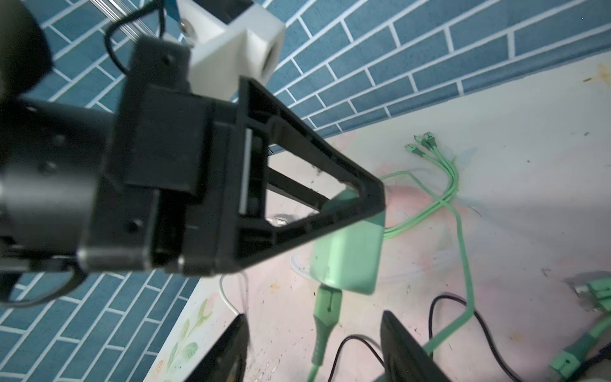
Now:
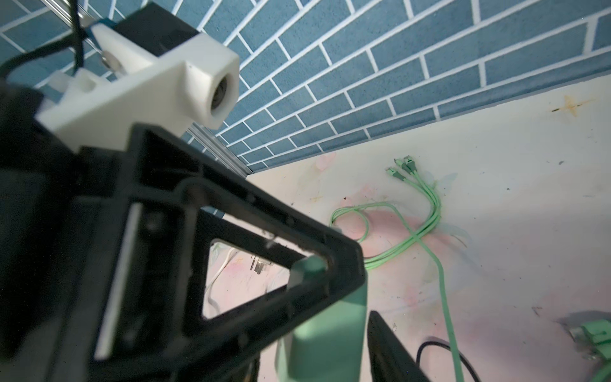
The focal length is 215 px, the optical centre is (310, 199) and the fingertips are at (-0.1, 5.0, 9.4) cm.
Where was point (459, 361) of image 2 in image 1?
[471, 313]
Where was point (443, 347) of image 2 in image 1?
[456, 300]
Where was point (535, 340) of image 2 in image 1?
[542, 297]
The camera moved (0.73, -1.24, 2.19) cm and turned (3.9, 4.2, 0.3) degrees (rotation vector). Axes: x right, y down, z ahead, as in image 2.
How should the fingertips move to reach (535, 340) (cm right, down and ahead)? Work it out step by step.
Same point in image 1: (542, 297)
Lens distortion: small
Corrected for the turn = (542, 297) rotated by (-3.9, -4.2, -0.3) degrees = (517, 306)
Disparity in y = 306 - 340 = -34 px
Pixels from centre = 306 - 199 = 107 px
Depth = (focal length × move down - pixels from centre × move ahead) / disparity = (215 × (-1.24) - 107 × 2.19) / (-34) = (-266.6 - 234.33) / (-34) = -500.93 / (-34) = 14.7 cm
Right of the camera ≈ 15.5 cm
Down from the camera ≈ 9.0 cm
From the fingertips = (right, down, depth) - fingertips = (15.5, 9.0, 14.7) - (-0.1, 5.0, 9.4) = (15.6, 4.0, 5.3) cm
Is that point where the fingertips would close? no
